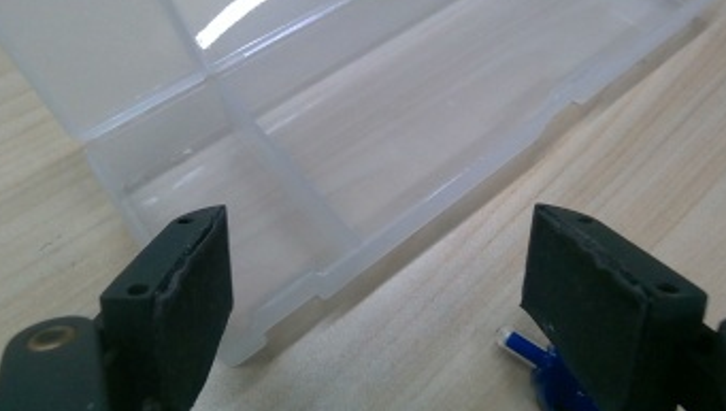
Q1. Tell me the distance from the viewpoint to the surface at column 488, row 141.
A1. approximately 15.1 cm

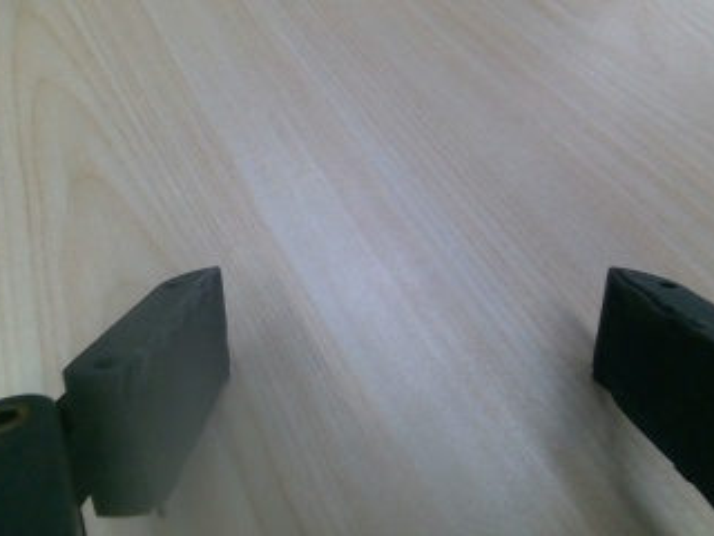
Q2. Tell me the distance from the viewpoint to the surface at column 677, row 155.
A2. approximately 12.9 cm

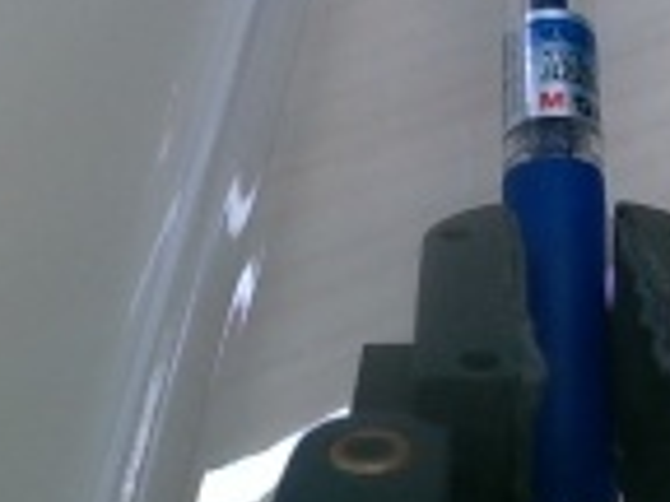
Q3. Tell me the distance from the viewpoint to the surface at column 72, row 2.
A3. approximately 16.6 cm

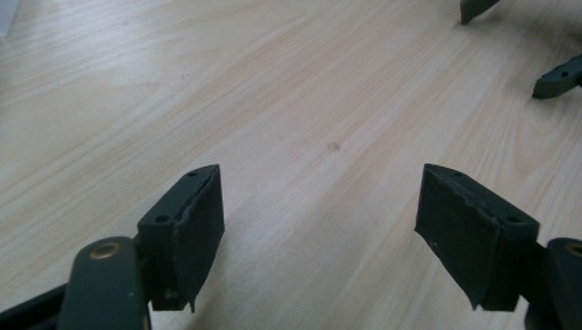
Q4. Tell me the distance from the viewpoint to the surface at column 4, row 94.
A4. approximately 13.3 cm

